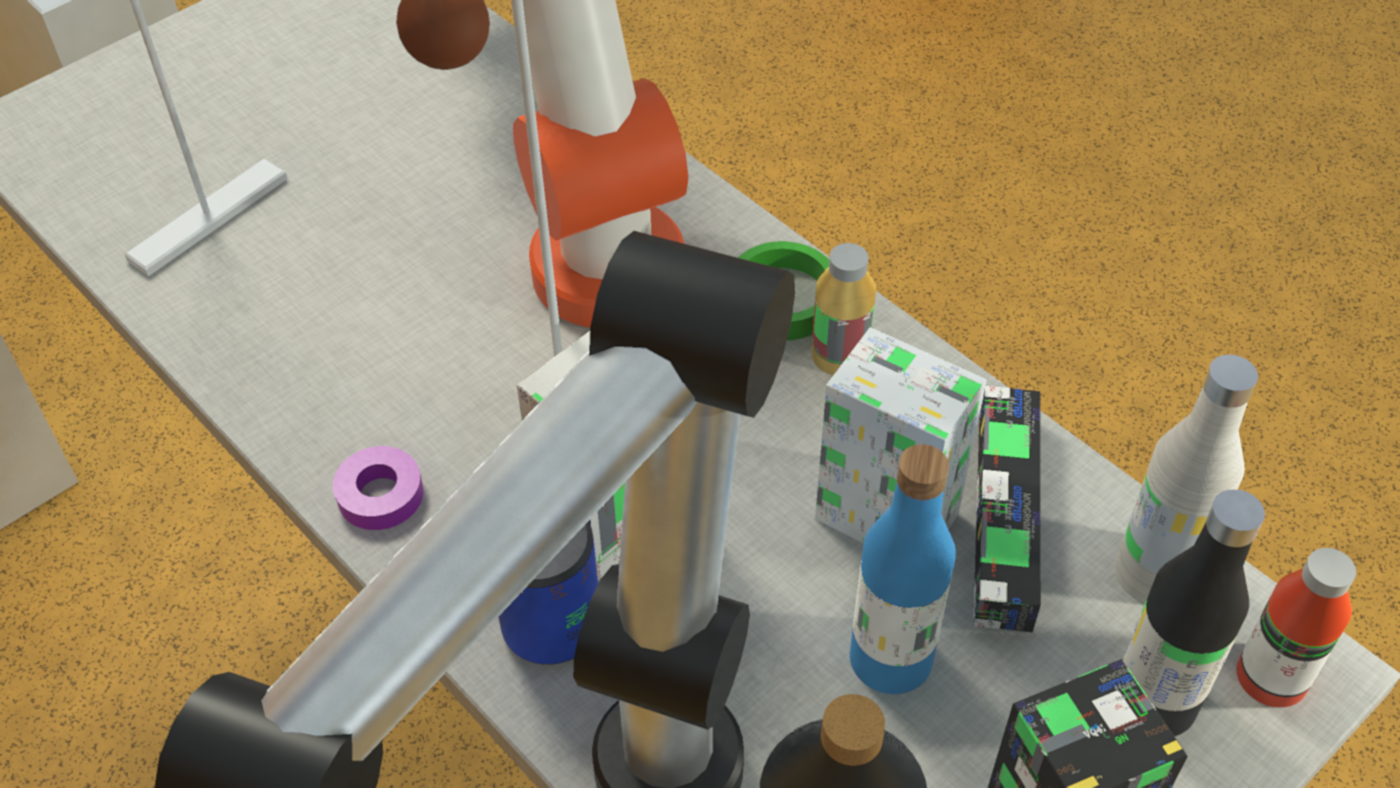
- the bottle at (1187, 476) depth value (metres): 1.05
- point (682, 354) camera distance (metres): 0.78
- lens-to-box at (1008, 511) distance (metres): 1.17
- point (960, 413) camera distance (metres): 1.07
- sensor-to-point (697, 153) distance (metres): 2.76
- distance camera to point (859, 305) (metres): 1.24
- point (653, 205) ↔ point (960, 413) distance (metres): 0.34
